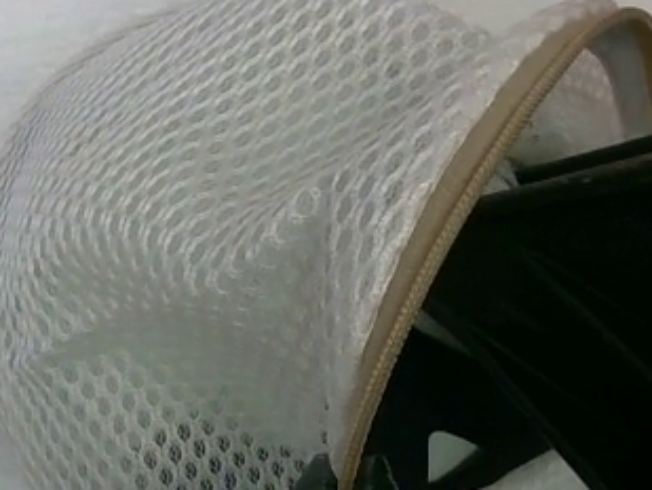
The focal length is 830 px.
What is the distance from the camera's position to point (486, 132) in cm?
12.7

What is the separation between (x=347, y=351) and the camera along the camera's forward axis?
12.8 cm

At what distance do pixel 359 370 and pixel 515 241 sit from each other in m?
0.045

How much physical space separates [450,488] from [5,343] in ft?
0.381

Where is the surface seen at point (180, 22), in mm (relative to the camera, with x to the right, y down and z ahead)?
(-37, -56, 221)

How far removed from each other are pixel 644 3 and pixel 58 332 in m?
0.219

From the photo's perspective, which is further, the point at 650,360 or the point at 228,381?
the point at 228,381

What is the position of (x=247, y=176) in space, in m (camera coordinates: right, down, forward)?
(-0.016, -0.014, 0.175)

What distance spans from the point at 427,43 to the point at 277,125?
36 mm

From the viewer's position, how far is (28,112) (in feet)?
0.763

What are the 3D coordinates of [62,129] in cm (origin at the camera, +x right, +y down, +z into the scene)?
(-6.6, -2.8, 21.7)

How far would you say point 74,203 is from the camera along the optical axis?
198 millimetres

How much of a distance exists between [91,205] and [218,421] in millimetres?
58

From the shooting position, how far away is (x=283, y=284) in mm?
152

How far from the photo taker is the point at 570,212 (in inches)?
5.62

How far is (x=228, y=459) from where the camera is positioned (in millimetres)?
173

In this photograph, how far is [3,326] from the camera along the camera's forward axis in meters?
0.211

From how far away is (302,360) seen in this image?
15.1 cm

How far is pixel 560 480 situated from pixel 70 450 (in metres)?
0.123

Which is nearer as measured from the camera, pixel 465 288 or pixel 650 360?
pixel 650 360
